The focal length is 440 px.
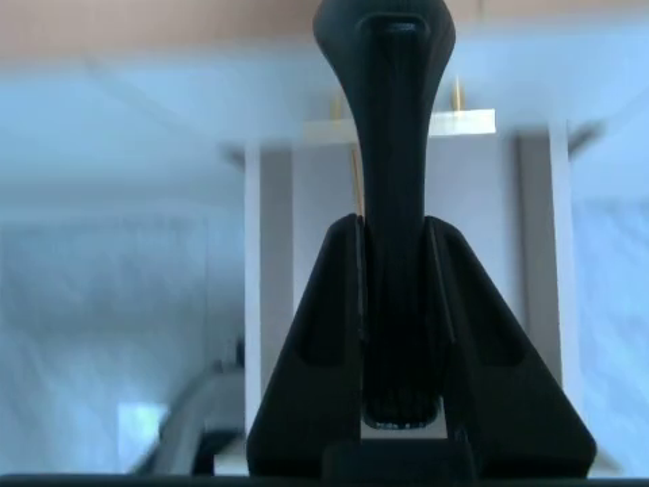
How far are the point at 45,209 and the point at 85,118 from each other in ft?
2.02

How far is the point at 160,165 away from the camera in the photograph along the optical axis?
0.51 m

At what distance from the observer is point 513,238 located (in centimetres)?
57.0

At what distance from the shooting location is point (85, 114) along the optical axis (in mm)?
343

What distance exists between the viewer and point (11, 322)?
1.16 meters

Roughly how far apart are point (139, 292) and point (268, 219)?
2.210ft

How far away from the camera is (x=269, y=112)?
348mm

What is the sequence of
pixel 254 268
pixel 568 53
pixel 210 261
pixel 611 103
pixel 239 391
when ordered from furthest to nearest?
1. pixel 210 261
2. pixel 239 391
3. pixel 254 268
4. pixel 611 103
5. pixel 568 53

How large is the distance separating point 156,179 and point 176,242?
0.52 metres

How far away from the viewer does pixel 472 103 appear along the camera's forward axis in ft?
1.10

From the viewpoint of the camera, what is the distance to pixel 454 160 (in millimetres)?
596

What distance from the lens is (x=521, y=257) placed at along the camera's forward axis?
22.10 inches

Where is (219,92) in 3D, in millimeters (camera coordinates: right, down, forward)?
(-70, -102, 306)

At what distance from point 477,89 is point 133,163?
1.211ft

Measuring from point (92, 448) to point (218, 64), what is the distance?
3.844 ft

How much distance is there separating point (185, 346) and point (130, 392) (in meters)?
0.18

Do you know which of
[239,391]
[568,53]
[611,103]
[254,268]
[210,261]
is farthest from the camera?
[210,261]

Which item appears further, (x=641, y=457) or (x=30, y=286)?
(x=30, y=286)

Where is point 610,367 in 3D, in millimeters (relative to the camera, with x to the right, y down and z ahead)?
(601, 261, 883)

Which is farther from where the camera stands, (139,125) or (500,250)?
(500,250)

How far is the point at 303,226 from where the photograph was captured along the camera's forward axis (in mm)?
640

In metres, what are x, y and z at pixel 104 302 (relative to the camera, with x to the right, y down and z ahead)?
(-0.527, 0.142, 1.112)
